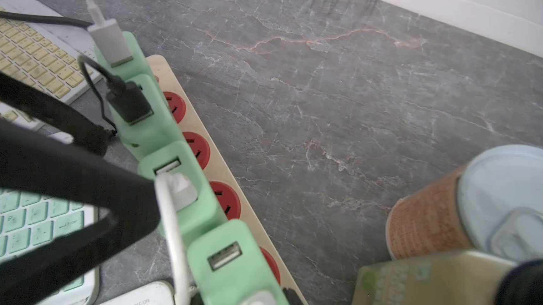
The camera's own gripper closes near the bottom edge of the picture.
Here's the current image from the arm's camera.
Could you tell me the side and height adjustment to line the gripper up with the can at column 485, row 209 in meters? Right by 0.110 meters; up by 0.034 meters
